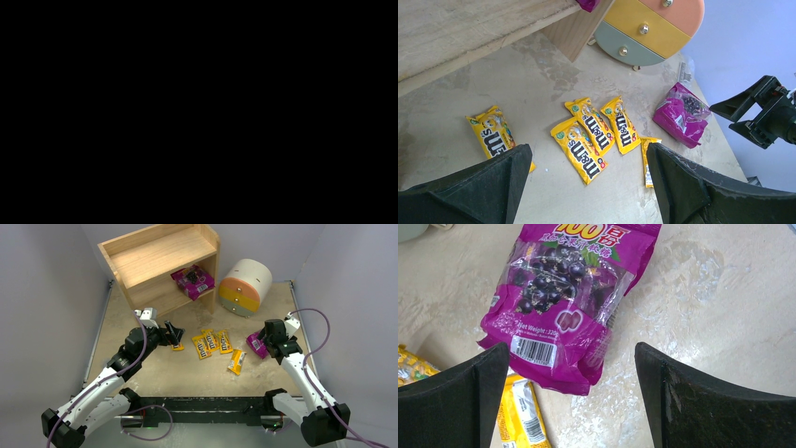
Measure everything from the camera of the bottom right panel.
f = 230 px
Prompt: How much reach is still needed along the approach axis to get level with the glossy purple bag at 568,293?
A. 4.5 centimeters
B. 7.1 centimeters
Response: B.

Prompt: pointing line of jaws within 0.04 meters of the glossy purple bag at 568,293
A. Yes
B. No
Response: A.

